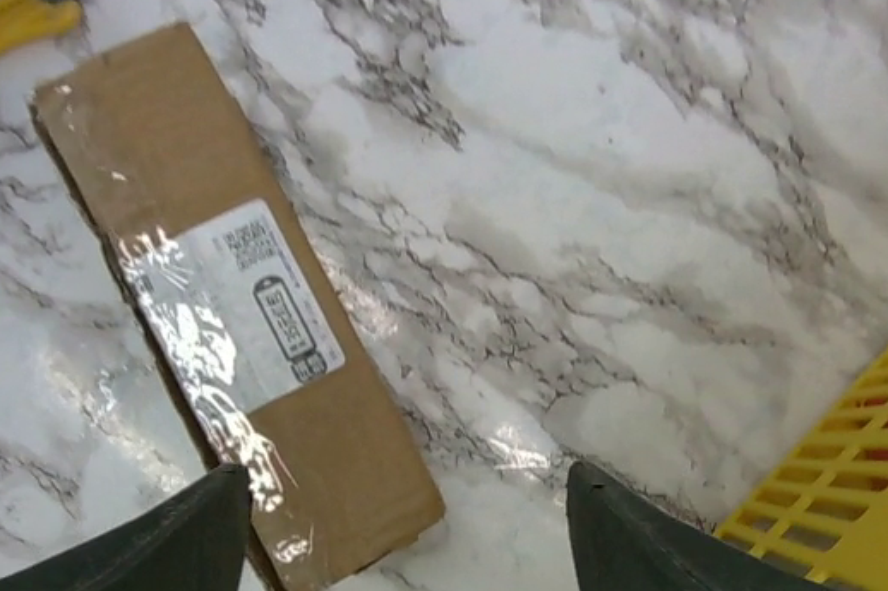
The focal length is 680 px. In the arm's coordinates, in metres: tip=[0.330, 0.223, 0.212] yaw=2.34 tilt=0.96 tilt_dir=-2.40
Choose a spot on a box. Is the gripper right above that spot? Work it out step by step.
Box: at (280, 389)
Going straight down, the gripper lands at: (407, 466)
Gap right in the image: about -0.049 m
Gap up in the image: about 0.030 m
Image right, in the arm's axes = (cos(yaw), sin(yaw)) = (cos(2.34), sin(2.34)) = (-0.696, 0.718)
Image up, in the arm's axes = (-sin(yaw), cos(yaw)) = (-0.718, -0.696)
Move = gap right * image right + gap up * image up = -0.049 * (-0.696, 0.718) + 0.030 * (-0.718, -0.696) = (0.013, -0.056) m
Target = tip + move = (0.330, 0.223) + (0.013, -0.056) = (0.343, 0.167) m
Length of the move = sqrt(0.013^2 + (-0.056)^2) = 0.057 m
Lined up (within 0.02 m)? 0.057 >= 0.02, so no
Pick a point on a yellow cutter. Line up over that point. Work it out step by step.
Yellow cutter: at (40, 7)
Going straight down, the gripper lands at: (407, 466)
Gap right in the image: about -0.183 m
Gap up in the image: about 0.230 m
Image right, in the arm's axes = (cos(yaw), sin(yaw)) = (cos(2.34), sin(2.34)) = (-0.696, 0.718)
Image up, in the arm's axes = (-sin(yaw), cos(yaw)) = (-0.718, -0.696)
Move = gap right * image right + gap up * image up = -0.183 * (-0.696, 0.718) + 0.230 * (-0.718, -0.696) = (-0.038, -0.291) m
Target = tip + move = (0.330, 0.223) + (-0.038, -0.291) = (0.292, -0.068) m
Length of the move = sqrt((-0.038)^2 + (-0.291)^2) = 0.293 m
Lined up to begin with (within 0.02 m)? 0.293 >= 0.02, so no
